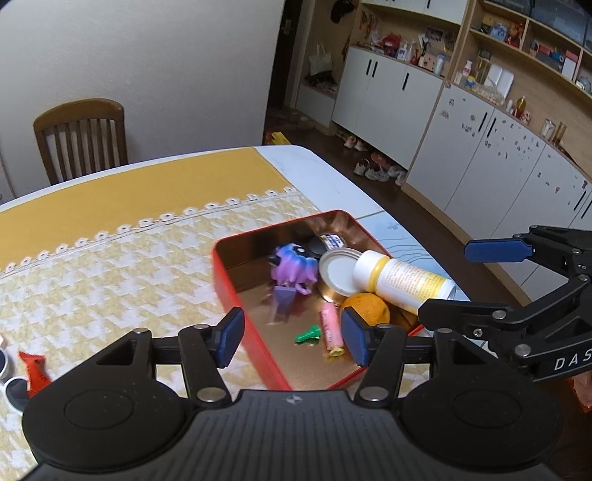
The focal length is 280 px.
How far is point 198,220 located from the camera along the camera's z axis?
383 millimetres

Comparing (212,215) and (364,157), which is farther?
(364,157)

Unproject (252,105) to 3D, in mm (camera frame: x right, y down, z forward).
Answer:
(-194, -679, 1201)

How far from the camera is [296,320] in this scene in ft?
0.98

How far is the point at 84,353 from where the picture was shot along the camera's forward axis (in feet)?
0.71

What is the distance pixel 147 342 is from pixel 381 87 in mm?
2367

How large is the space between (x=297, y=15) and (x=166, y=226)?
9.937 feet

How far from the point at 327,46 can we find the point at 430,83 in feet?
4.83

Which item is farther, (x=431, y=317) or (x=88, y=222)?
(x=88, y=222)

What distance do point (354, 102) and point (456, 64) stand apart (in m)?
1.02

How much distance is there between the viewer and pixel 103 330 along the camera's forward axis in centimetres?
24.0

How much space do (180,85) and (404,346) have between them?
121.3cm

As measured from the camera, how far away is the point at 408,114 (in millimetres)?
1796

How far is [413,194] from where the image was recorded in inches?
79.20

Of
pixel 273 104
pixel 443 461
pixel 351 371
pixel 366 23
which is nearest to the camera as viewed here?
pixel 443 461

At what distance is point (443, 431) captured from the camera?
0.04 meters

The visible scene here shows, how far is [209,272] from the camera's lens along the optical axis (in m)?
0.33

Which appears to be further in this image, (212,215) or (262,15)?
(262,15)

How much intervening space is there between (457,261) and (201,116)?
172.0 cm

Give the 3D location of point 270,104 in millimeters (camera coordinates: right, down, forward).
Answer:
(-257, -1619, 2852)

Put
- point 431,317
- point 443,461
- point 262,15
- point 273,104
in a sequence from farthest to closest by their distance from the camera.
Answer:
point 273,104, point 262,15, point 431,317, point 443,461

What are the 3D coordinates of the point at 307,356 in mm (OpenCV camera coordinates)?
(15, 113, 271)

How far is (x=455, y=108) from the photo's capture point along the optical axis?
4.792 feet
